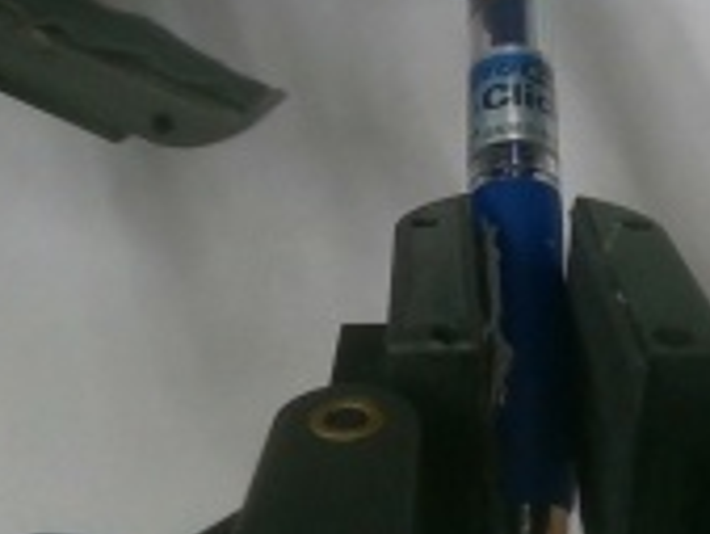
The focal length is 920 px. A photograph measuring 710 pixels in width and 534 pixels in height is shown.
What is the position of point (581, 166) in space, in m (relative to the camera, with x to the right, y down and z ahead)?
(0.045, -0.020, 0.179)

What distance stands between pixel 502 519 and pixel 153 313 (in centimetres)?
12.7

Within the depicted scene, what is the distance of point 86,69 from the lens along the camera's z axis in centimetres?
12.4

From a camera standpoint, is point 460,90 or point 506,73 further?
point 460,90

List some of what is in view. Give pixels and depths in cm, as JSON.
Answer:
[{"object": "blue click pen", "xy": [510, 44], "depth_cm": 10.0}]

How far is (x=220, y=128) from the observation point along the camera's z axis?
12.6 centimetres

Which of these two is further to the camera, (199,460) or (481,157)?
(199,460)

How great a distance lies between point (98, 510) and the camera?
180 mm

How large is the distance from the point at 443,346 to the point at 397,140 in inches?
4.92

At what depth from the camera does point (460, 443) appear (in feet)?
0.245

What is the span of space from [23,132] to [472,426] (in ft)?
0.592

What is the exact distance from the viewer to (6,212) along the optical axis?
0.216 meters

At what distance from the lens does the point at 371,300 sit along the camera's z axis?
18.0cm

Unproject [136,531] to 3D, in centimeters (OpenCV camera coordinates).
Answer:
(-4.0, 4.9, 17.6)

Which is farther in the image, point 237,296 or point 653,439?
point 237,296

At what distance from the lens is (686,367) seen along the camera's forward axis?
6.9 cm

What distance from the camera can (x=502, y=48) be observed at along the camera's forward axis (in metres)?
0.100

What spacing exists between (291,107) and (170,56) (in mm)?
70
